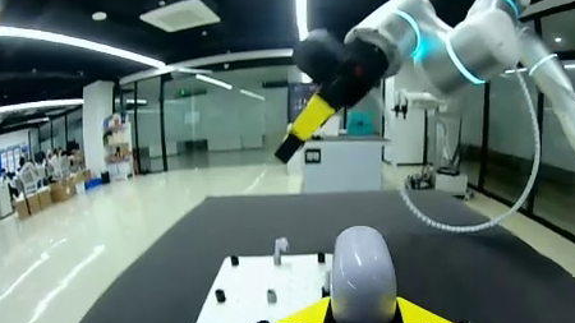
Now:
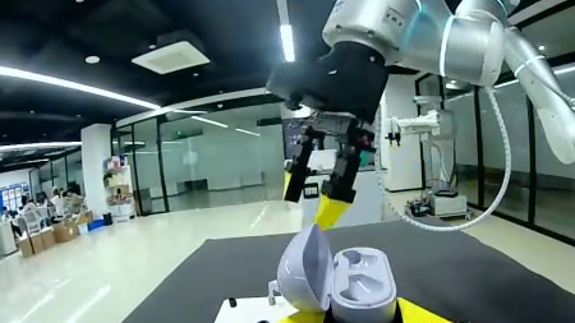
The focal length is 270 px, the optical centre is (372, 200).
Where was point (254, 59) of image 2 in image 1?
[265, 20]
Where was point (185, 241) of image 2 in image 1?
[183, 201]
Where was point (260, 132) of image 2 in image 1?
[264, 94]
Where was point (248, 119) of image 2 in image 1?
[254, 80]
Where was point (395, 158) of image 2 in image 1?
[400, 131]
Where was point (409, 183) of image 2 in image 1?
[411, 157]
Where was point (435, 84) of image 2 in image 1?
hidden
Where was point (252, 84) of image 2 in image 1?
[261, 46]
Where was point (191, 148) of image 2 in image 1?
[193, 108]
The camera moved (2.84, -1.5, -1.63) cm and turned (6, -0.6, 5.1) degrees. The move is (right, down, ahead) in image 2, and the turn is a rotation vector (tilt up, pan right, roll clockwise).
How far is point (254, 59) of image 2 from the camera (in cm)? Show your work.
Match in image 1: (265, 20)
Lens distortion: too large to triangulate
Depth ≈ 335.2 cm
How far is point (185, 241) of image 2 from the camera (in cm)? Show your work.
Match in image 1: (183, 201)
Lens distortion: too large to triangulate
Depth ≈ 260.4 cm
